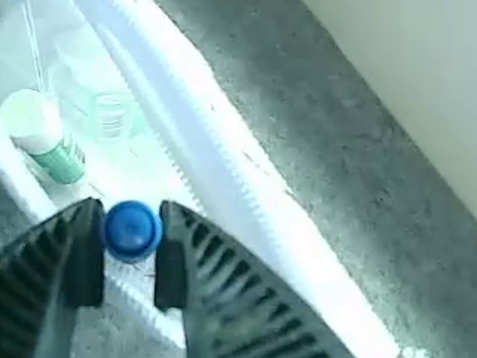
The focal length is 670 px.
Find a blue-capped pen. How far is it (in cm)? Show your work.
Location: (132, 228)
Edge pixels: (132, 199), (132, 263)
Size in the image = 263 - 199 = 64 px
Physical size ≈ 1.2 cm
Depth = focal length * physical size / size in the image = 670 * 1.2 / 64 = 12.6 cm
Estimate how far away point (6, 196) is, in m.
0.318
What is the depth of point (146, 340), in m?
0.301
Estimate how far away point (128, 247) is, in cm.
12.6
